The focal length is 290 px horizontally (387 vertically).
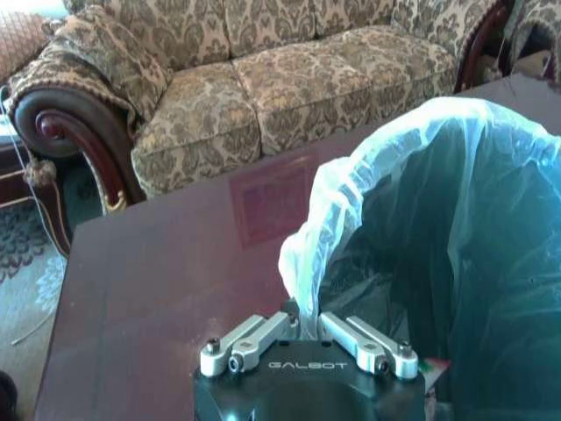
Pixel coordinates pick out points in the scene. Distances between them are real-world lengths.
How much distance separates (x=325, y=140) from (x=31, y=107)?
1.01 m

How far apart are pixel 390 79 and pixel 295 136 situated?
1.668ft

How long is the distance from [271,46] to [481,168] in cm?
156.6

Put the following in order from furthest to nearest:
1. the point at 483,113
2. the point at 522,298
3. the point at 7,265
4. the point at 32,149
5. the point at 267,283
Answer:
the point at 7,265 > the point at 32,149 > the point at 267,283 > the point at 522,298 > the point at 483,113

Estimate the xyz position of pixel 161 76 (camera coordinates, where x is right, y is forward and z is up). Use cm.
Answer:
(-57.4, 133.2, 47.5)

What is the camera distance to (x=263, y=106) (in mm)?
1238

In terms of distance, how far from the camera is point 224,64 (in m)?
1.56

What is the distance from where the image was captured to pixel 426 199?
27.8 cm

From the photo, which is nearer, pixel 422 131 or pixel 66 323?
pixel 422 131

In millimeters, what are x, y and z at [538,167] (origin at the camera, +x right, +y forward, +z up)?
(210, 234, 28)

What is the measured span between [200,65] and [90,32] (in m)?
0.56

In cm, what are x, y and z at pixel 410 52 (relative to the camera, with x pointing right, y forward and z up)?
(65.1, 146.5, 61.7)

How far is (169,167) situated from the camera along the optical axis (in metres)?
1.17

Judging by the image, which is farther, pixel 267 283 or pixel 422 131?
pixel 267 283

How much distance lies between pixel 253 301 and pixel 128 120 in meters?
0.91

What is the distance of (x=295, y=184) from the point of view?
808 millimetres

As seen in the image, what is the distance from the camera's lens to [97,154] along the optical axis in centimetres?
109.6

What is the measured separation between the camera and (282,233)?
0.69 metres

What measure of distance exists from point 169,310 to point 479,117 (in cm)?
56.2

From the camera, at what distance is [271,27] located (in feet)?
5.30

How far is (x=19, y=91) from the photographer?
3.157 feet

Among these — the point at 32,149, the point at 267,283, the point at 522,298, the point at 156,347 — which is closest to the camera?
the point at 522,298

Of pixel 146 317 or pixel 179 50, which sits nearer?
pixel 146 317
